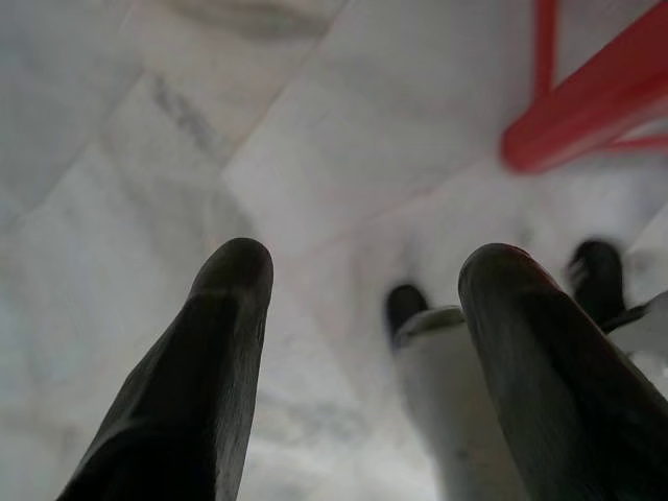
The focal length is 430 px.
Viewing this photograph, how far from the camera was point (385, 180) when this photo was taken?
63.3cm

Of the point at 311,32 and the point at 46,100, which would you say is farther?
the point at 46,100

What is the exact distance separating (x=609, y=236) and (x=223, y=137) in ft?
1.932

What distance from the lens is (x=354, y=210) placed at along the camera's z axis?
0.640 metres

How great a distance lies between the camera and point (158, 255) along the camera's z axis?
67.8 cm

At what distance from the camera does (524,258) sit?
93 millimetres

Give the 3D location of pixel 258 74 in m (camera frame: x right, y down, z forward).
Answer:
(-0.122, -0.269, 0.644)

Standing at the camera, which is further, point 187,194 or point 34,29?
point 34,29

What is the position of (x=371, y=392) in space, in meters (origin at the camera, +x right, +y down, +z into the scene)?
(0.050, 0.216, 0.652)

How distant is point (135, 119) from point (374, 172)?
0.392m

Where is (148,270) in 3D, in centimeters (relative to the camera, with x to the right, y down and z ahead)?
(-30.4, 3.1, 68.1)

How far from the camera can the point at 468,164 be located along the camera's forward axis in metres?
0.620

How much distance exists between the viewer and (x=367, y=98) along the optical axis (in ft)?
2.070

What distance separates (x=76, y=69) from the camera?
0.716 m

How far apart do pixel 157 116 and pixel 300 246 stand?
1.011 ft

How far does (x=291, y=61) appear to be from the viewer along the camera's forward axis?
0.638 m

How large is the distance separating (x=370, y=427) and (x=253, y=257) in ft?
2.046

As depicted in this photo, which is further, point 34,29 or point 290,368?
point 34,29

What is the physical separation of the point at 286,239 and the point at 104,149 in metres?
0.337

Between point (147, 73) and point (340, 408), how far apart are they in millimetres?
609

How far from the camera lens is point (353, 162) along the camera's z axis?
637 mm
